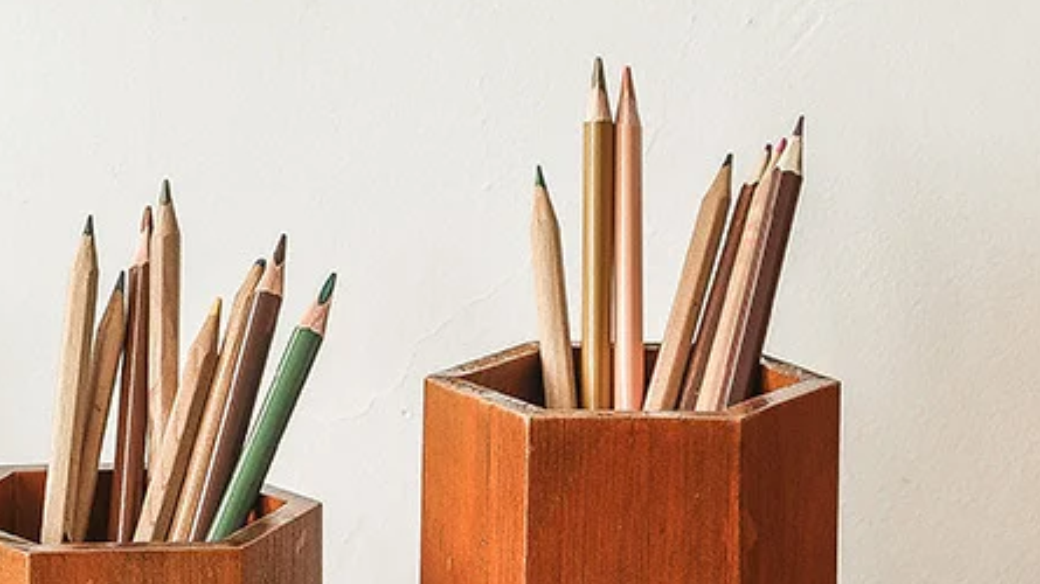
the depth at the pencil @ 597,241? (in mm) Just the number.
956
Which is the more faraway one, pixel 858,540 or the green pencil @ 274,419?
pixel 858,540
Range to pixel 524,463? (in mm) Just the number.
925
